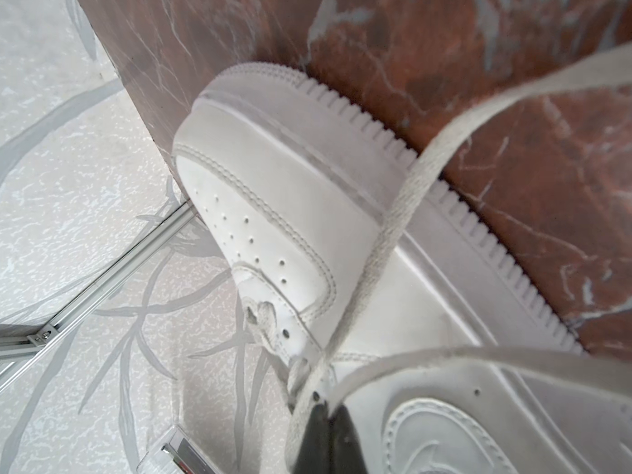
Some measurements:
How far away does the point at (538, 175) sit from the point where this was shot? In metres, please.
Depth: 0.080 metres.

quick q: the point at (374, 290) under 0.06 metres from the cam? Answer yes or no.
No

Give an estimate of the distance between the point at (398, 360) and the point at (374, 290). In metres, please.
Looks like 0.023 metres.

Would you say the point at (378, 249) or the point at (206, 48) is farther from the camera?
It would be the point at (206, 48).

From the camera, how far is the point at (398, 360)? In metres, please.
That's 0.100 metres.

From this vantage point, how far off is the point at (463, 309)? In metres, please.
Looks like 0.095 metres.

In this picture, how far from the camera is the point at (361, 340)? In metres, please.
Close to 0.105 metres.

Using depth, how far is the point at (206, 48) from the point at (361, 340)? In metres, please.
About 0.151 metres, straight-line.

